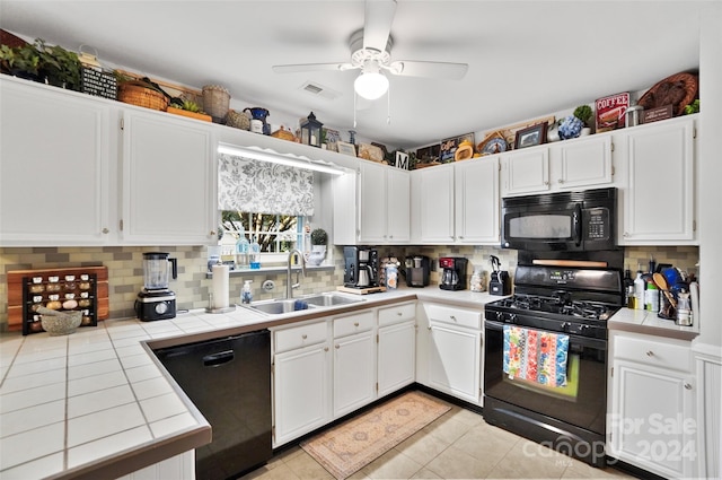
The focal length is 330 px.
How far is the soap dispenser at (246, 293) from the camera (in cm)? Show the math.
Edge pixels: (246, 279), (246, 304)
Physical size across the view ≈ 18.8 cm
Size in the image = 304 - 279 = 25 px
Depth = focal length · physical size / size in the image = 330 · 18.8 / 25 = 248.2 cm
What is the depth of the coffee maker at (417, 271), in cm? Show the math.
Edge pixels: (417, 255), (417, 287)
Physical size across the view ≈ 34.2 cm
Size in the image = 287 - 255 = 32 px
Depth = focal length · physical size / size in the image = 330 · 34.2 / 32 = 352.7 cm
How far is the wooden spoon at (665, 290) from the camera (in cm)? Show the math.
Edge pixels: (652, 273), (676, 305)
Physical size across the view ≈ 25.3 cm
Size in the image = √((676 - 652)² + (305 - 273)²) = 40 px
Depth = focal length · physical size / size in the image = 330 · 25.3 / 40 = 208.7 cm
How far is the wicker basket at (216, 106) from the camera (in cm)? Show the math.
Edge pixels: (215, 85), (215, 122)
Physical size across the view ≈ 25.6 cm
Size in the image = 122 - 85 = 37 px
Depth = focal length · physical size / size in the image = 330 · 25.6 / 37 = 228.3 cm
